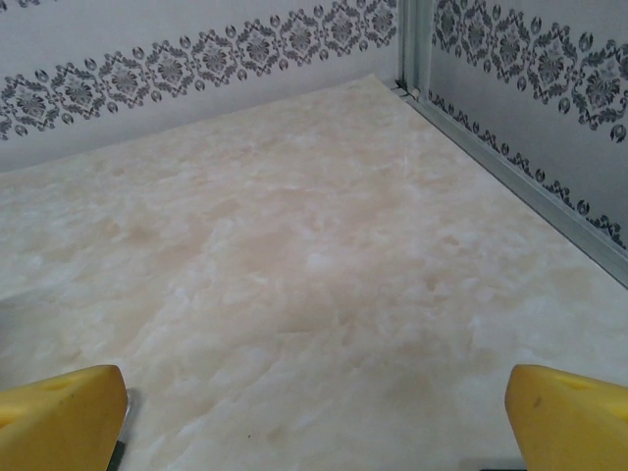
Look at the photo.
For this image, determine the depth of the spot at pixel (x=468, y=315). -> 26.0 centimetres
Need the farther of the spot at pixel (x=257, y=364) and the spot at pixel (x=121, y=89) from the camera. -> the spot at pixel (x=121, y=89)
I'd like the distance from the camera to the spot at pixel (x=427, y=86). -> 57.5 centimetres
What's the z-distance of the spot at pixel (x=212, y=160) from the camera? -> 45.6 centimetres
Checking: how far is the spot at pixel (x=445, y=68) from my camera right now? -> 52.3 centimetres
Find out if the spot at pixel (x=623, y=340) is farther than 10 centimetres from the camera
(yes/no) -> yes
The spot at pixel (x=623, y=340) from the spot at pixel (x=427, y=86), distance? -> 44.9 centimetres
